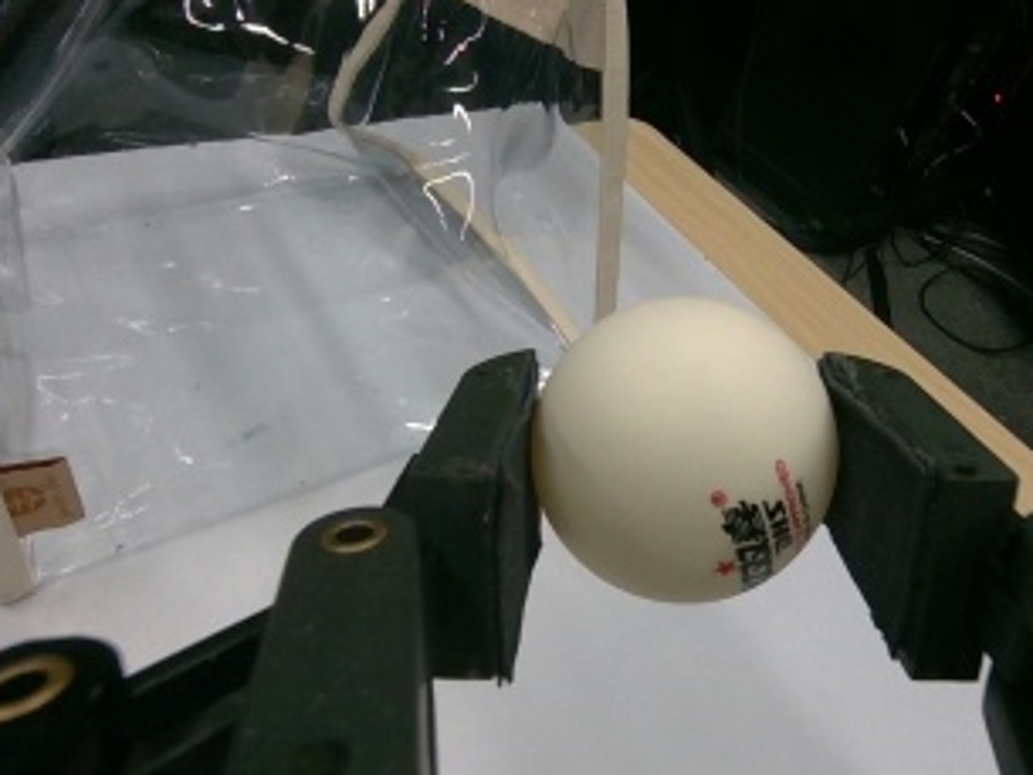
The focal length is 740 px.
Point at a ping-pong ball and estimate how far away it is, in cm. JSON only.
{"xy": [682, 434], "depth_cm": 8.2}
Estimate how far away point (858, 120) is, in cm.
146.7
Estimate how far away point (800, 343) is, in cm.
44.7
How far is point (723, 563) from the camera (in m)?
0.08
